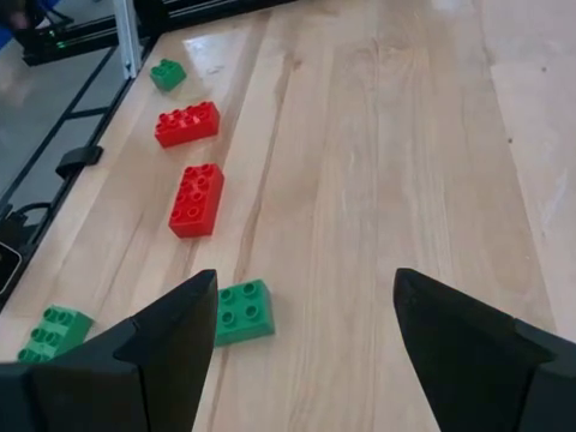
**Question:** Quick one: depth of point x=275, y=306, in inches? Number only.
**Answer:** 10.3

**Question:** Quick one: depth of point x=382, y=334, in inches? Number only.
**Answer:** 9.2

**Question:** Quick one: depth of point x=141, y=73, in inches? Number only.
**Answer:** 20.7

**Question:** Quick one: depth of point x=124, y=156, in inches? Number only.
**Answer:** 16.5

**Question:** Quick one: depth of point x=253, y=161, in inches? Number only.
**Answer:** 13.9

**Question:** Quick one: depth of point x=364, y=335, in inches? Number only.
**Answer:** 9.2

